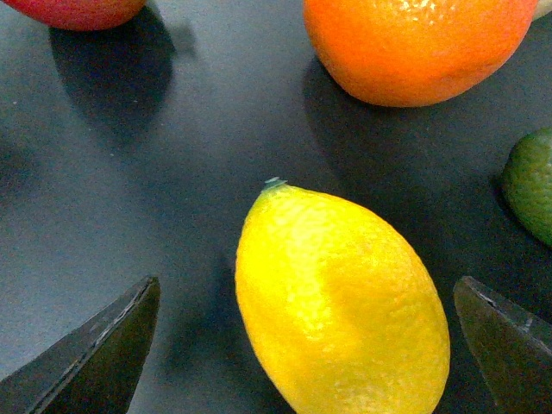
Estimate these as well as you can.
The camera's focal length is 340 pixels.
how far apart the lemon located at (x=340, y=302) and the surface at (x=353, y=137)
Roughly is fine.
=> About 4 inches
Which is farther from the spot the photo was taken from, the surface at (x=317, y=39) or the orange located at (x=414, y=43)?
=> The surface at (x=317, y=39)
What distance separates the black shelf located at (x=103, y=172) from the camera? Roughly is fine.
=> About 6 inches
